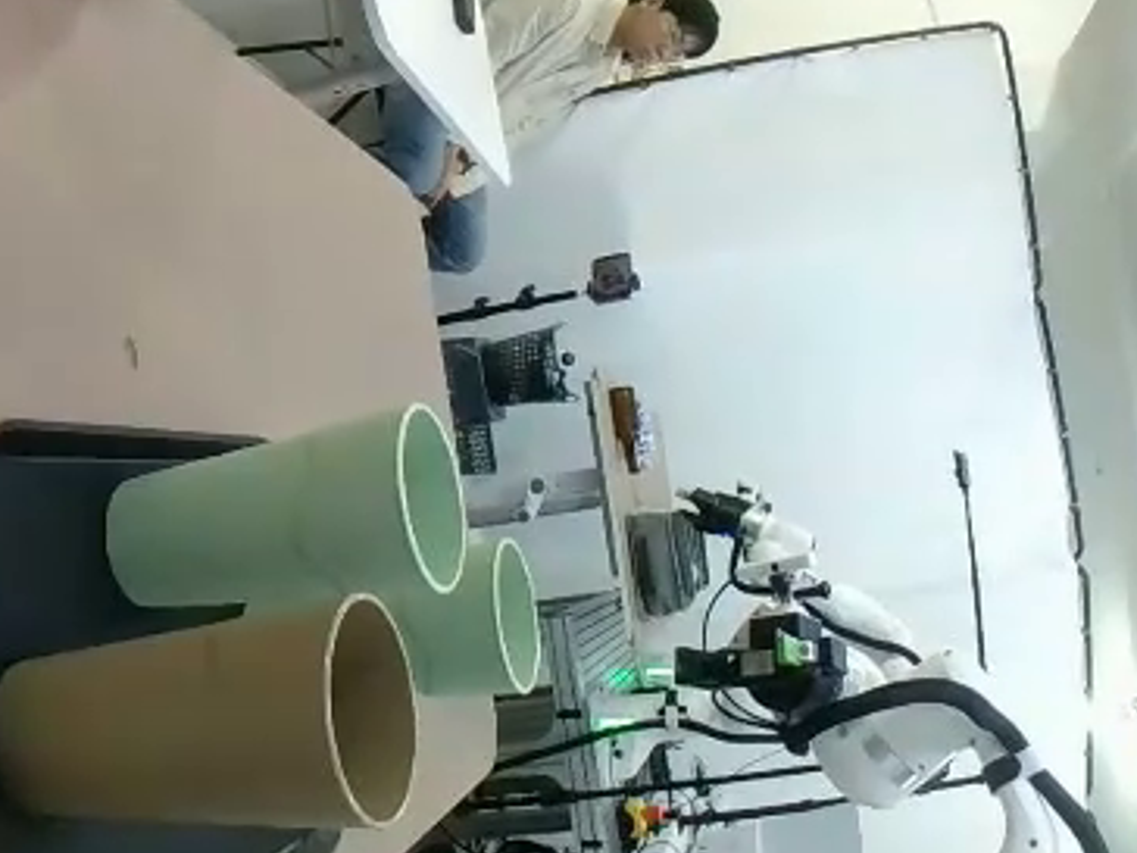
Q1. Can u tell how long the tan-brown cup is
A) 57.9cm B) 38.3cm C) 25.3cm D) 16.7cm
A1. D

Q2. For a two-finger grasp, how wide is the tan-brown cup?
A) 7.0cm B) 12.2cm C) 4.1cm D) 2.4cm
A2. A

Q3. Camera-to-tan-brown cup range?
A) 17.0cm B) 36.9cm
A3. B

